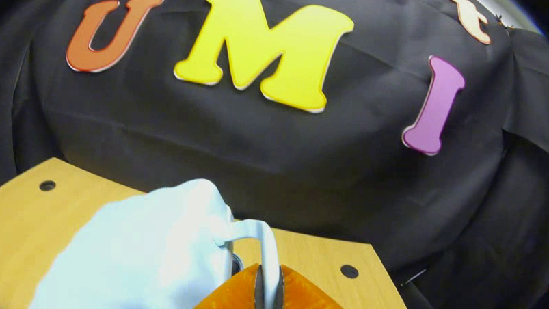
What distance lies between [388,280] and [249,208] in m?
0.442

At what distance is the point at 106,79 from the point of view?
401 millimetres

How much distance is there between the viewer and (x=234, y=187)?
0.504 m

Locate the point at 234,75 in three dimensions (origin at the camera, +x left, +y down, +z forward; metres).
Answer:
(0.082, -0.190, 0.424)

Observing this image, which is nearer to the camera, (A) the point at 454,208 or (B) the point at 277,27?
(B) the point at 277,27

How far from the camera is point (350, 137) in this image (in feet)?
1.549

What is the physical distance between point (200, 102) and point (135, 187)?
0.320 meters

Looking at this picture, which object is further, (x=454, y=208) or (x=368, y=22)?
(x=454, y=208)

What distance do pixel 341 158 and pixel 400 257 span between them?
50.6cm

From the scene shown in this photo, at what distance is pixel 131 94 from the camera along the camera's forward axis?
42.0 centimetres

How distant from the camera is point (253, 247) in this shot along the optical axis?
444 mm

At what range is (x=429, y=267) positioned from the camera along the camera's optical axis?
1.833 feet

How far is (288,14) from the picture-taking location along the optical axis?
1.277ft

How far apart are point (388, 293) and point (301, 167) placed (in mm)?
433

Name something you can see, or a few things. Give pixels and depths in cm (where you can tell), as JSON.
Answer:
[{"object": "suitcase", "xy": [138, 268]}, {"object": "wooden table", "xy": [329, 268], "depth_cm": 43.8}]

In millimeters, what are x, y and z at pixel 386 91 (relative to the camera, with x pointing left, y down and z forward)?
(-260, -175, 442)

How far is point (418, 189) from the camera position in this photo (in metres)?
0.520
